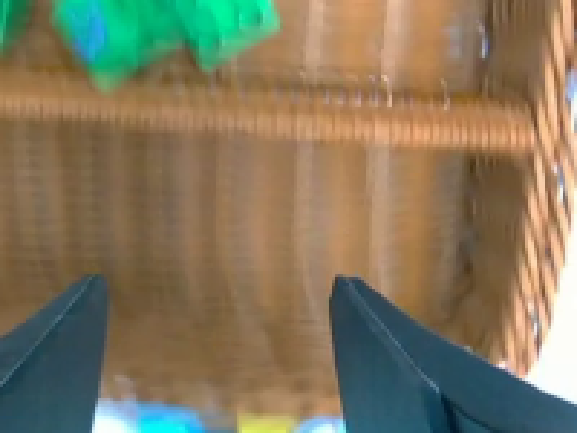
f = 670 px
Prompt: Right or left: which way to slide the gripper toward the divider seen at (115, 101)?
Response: Left, as far as I can tell.

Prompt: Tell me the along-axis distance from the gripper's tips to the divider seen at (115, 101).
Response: About 7.1 centimetres.

